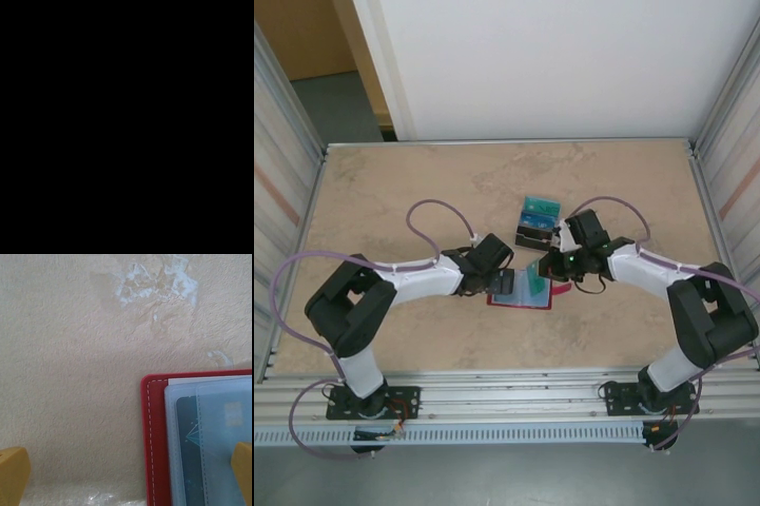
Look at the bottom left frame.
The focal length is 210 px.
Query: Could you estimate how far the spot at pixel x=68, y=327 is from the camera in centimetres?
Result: 10.2cm.
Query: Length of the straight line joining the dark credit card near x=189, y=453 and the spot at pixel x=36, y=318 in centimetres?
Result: 9.8cm.
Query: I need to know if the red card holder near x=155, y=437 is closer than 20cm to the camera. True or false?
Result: True.
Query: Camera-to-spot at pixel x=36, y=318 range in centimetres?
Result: 10.1cm.
